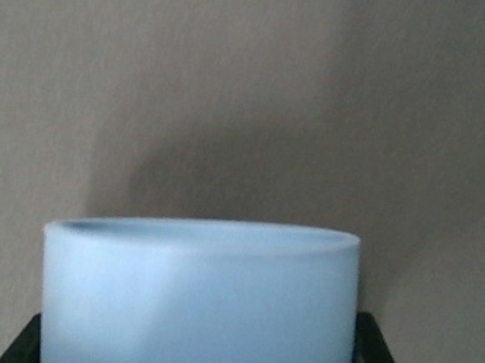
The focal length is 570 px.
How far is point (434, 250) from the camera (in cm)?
18.0
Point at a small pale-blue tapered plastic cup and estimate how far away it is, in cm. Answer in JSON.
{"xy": [197, 344], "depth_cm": 10.8}
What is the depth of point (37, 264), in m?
0.18
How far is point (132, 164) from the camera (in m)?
0.18
